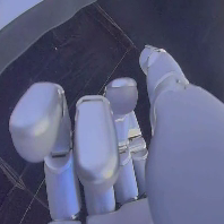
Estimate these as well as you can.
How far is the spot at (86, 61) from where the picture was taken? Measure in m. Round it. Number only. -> 0.81
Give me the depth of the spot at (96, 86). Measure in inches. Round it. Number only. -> 31
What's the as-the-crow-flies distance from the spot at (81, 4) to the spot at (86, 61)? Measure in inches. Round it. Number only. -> 20
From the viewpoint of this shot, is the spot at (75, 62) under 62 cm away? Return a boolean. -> false
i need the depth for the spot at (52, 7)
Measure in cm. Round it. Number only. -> 24
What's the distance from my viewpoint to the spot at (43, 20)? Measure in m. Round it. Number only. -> 0.24
